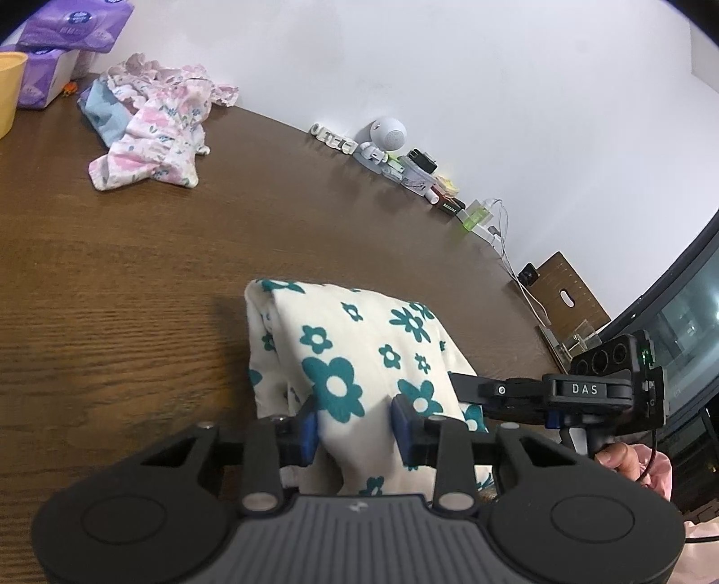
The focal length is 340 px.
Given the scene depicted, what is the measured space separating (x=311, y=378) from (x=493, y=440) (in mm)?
75

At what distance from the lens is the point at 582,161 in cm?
109.2

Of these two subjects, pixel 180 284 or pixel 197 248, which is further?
pixel 197 248

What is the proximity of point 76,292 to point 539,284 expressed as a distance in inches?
57.17

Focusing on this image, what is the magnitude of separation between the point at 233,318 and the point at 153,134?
189mm

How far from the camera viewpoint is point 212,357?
0.17 meters

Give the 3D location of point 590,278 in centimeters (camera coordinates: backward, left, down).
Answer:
(-130.8, -110.6, -20.5)

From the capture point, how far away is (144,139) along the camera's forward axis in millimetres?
203

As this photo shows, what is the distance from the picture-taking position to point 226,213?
10.24 inches

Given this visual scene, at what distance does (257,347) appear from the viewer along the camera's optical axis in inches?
6.26

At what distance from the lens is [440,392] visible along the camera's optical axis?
165mm

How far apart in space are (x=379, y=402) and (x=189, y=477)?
90mm

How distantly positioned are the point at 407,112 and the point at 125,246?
0.72m

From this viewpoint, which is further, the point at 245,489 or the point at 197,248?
the point at 197,248

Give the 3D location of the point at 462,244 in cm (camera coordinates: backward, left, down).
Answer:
(-73.4, -23.7, -18.0)

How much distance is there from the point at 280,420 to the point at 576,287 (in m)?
1.43

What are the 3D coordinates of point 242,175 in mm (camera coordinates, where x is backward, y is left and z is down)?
(-323, 129, -160)

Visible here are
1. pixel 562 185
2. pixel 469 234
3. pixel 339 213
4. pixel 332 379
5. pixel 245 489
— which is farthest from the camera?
pixel 562 185

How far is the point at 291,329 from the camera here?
14.2 centimetres

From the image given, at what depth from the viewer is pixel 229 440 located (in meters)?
0.09

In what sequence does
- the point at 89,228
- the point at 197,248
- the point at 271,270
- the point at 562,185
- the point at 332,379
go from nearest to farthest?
1. the point at 332,379
2. the point at 89,228
3. the point at 197,248
4. the point at 271,270
5. the point at 562,185

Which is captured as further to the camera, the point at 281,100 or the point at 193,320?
the point at 281,100

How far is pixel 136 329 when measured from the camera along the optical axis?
0.479 ft
